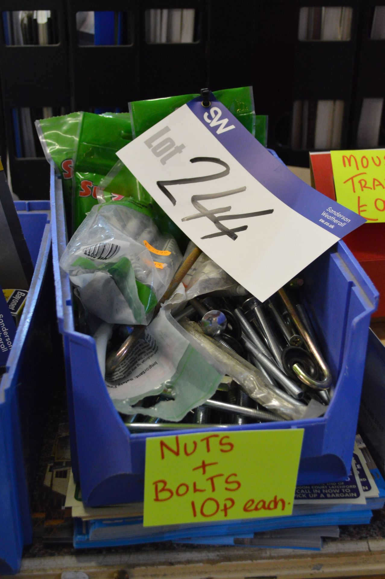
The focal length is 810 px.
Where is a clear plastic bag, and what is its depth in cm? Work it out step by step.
Position in the image: (120, 261)
Edge pixels: (116, 201), (125, 323)
Apparent span = sqrt((125 - 116)^2 + (323 - 201)^2) = 122 px
Actual span: about 10.6 cm
Distance from the camera = focal length * actual span / apparent span = 810 * 10.6 / 122 = 70.4 cm
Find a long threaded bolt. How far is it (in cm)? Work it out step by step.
Position in the image: (172, 427)
Edge pixels: (127, 427), (233, 425)
Apparent span = sqrt((233 - 127)^2 + (427 - 425)^2) = 106 px
Actual span: about 8.2 cm
Distance from the camera = focal length * actual span / apparent span = 810 * 8.2 / 106 = 62.7 cm
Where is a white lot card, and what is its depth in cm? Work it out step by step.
Position in the image: (235, 197)
Edge pixels: (146, 131), (315, 257)
Apparent span = sqrt((315 - 146)^2 + (257 - 131)^2) = 211 px
Actual span: about 20.4 cm
Distance from the camera = focal length * actual span / apparent span = 810 * 20.4 / 211 = 78.3 cm
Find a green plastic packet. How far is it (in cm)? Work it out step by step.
Position in the image: (156, 115)
Edge pixels: (100, 202), (248, 86)
Apparent span = sqrt((248 - 100)^2 + (202 - 86)^2) = 188 px
Actual span: about 19.7 cm
Distance from the camera = focal length * actual span / apparent span = 810 * 19.7 / 188 = 84.9 cm
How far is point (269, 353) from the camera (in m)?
0.713
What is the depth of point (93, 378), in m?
0.583
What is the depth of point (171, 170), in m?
0.802
